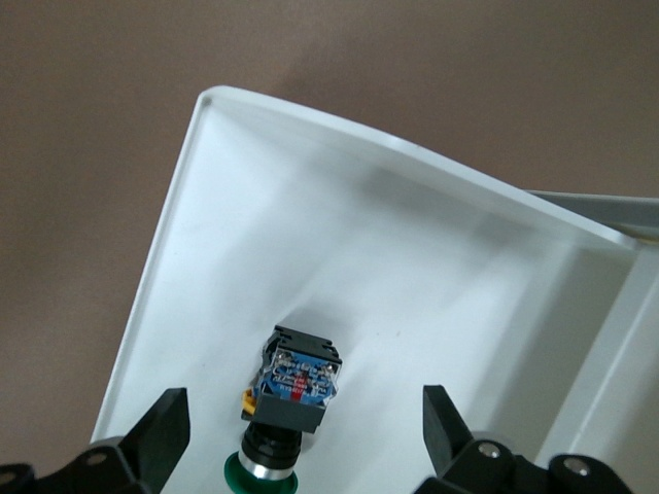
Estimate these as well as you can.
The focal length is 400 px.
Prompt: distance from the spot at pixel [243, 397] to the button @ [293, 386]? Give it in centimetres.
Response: 3.3 cm

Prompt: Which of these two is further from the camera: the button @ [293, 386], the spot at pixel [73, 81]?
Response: The spot at pixel [73, 81]

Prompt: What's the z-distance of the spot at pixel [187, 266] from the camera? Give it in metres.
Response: 0.191 m

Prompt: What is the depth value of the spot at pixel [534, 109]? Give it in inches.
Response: 11.7 in

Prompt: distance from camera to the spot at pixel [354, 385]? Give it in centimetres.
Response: 23.0 cm

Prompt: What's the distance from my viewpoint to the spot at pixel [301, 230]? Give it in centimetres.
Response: 20.1 cm

